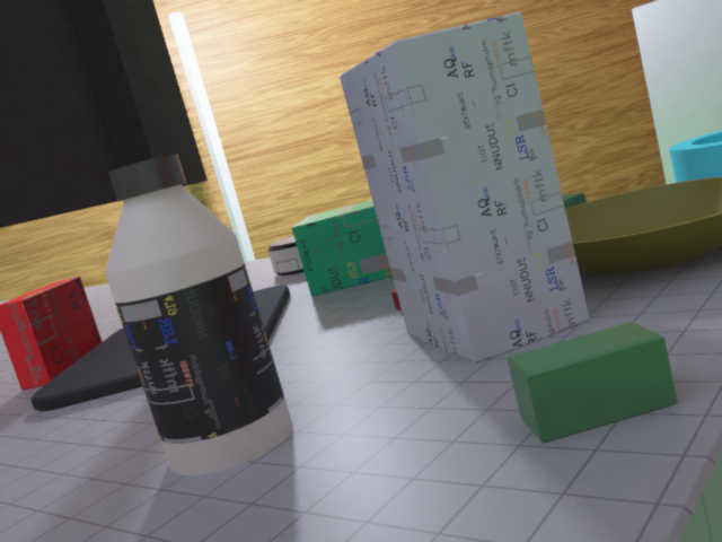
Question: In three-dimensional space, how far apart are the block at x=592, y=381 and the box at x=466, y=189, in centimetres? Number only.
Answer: 12.4

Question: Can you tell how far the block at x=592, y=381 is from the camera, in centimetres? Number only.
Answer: 25.2

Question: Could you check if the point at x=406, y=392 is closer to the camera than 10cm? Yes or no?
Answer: no

